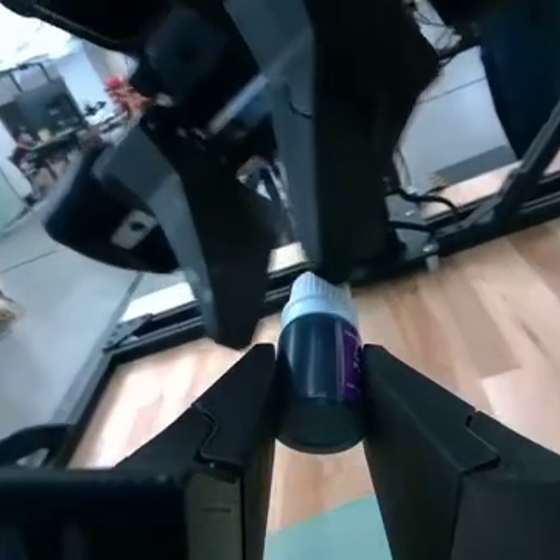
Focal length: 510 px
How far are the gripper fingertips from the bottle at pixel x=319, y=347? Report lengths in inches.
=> about 0.5 in
